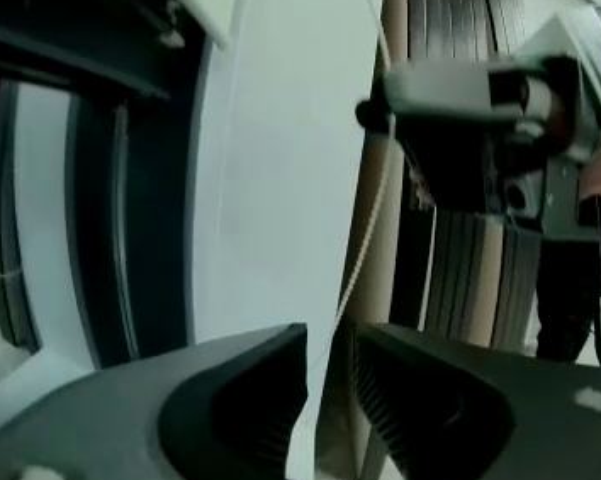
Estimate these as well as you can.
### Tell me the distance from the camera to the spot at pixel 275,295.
40.5 centimeters

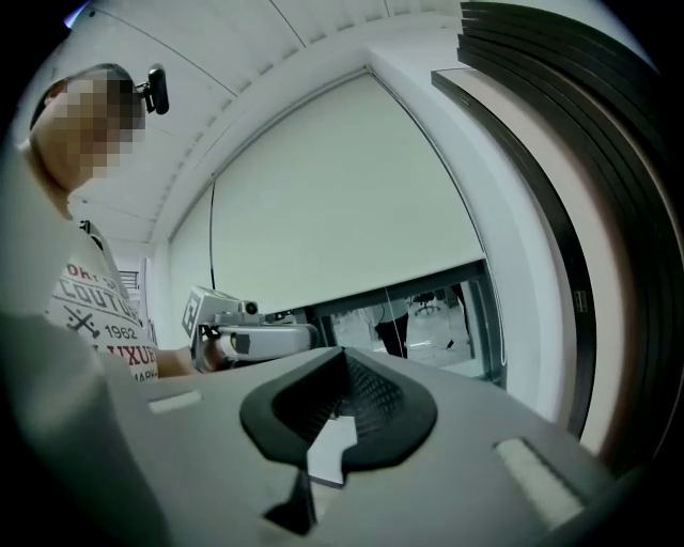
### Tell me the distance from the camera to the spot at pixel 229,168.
114.2 centimeters

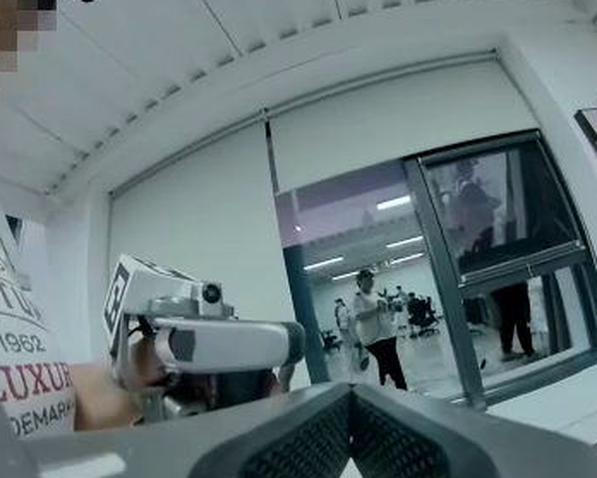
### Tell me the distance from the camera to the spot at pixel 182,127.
183.0 centimeters

